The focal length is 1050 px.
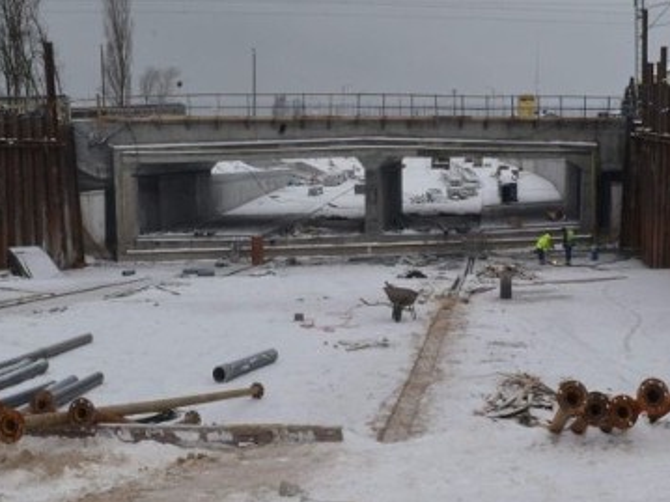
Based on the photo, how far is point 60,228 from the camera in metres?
31.8

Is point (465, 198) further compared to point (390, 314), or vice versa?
point (465, 198)

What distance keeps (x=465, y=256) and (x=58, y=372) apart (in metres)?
20.8

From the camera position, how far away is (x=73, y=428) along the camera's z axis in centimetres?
1005

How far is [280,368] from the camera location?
48.3ft

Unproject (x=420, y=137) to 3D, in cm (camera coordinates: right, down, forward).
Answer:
(305, -401, 3735)

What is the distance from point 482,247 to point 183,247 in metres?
9.87

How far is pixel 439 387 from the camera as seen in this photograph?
43.2 feet

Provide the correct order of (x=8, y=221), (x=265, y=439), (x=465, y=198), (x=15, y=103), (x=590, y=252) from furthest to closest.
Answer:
(x=465, y=198) → (x=15, y=103) → (x=590, y=252) → (x=8, y=221) → (x=265, y=439)

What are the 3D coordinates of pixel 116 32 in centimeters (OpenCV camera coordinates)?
(-1224, -1222, 6049)

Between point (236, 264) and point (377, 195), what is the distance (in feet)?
22.9

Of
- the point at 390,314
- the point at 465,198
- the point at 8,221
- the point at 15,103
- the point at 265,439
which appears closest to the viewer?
the point at 265,439

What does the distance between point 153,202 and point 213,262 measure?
1417cm

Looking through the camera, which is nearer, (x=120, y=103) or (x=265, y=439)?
(x=265, y=439)

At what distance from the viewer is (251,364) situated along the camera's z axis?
1445 cm

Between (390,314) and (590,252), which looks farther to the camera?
(590,252)

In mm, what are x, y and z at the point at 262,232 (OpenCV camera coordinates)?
(-2973, -749, 43283)

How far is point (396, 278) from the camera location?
2652 centimetres

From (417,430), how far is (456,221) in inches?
1427

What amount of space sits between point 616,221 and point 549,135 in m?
3.99

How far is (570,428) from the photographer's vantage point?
901cm

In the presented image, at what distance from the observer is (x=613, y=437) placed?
891 cm

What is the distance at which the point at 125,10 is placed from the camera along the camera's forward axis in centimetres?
6078
